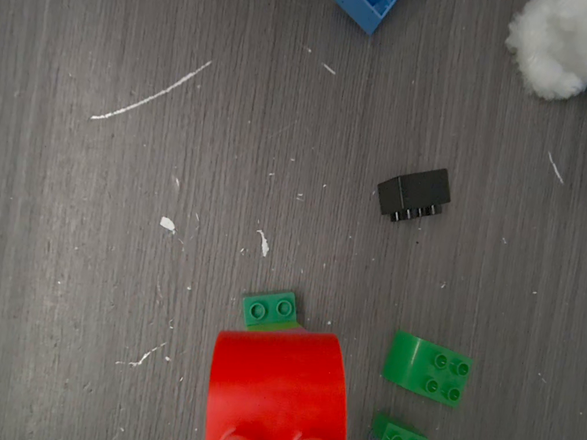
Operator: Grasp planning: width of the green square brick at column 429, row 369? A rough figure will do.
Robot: 3 centimetres
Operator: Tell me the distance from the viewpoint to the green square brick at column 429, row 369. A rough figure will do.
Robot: 25 centimetres
